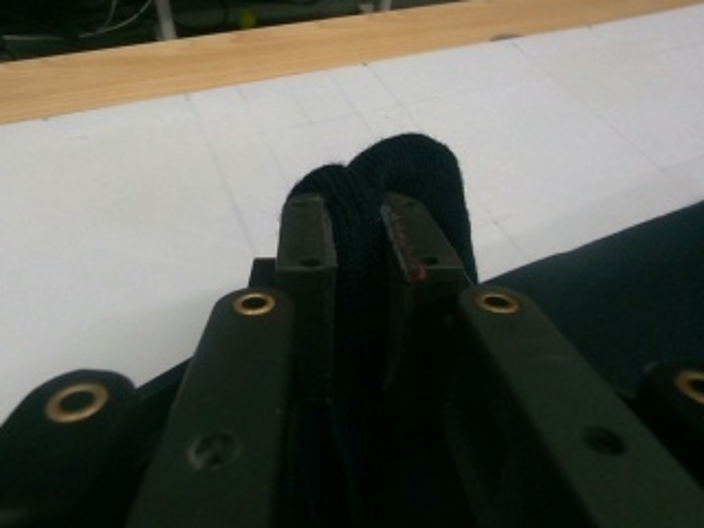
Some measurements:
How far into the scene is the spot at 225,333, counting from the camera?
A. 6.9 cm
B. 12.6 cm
A
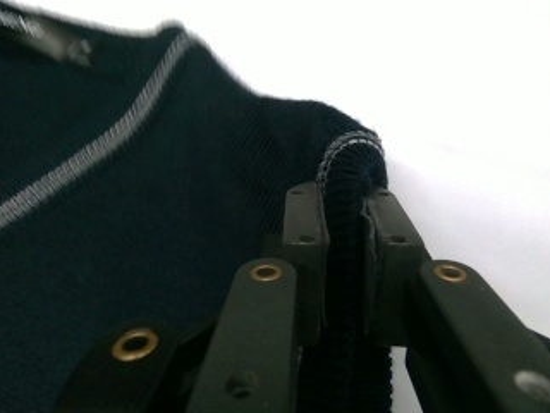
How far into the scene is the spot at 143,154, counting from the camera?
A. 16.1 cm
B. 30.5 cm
A
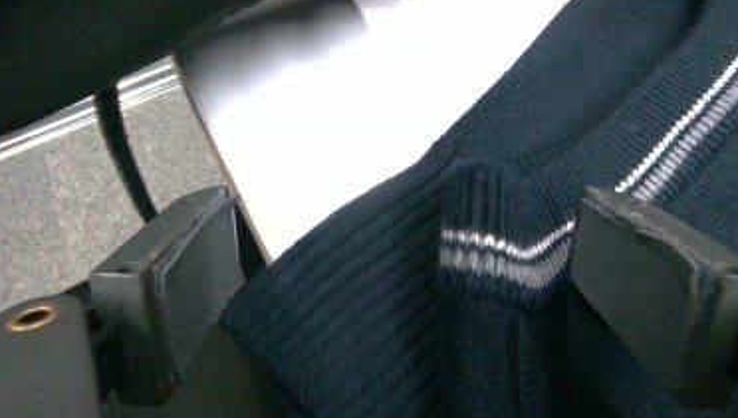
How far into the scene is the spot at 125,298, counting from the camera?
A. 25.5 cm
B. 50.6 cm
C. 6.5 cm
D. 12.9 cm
C
